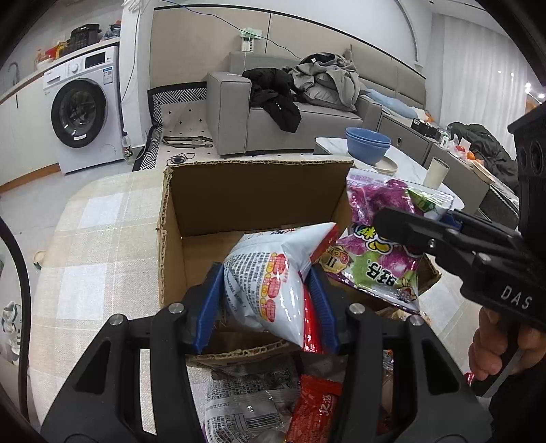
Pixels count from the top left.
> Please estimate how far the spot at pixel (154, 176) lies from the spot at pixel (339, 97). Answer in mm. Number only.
1944
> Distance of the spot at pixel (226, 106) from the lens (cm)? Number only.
125.8
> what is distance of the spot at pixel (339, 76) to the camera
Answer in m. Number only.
1.555
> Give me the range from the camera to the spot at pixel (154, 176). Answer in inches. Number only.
15.8
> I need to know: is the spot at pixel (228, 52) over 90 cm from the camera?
Yes
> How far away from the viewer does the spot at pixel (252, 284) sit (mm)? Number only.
96
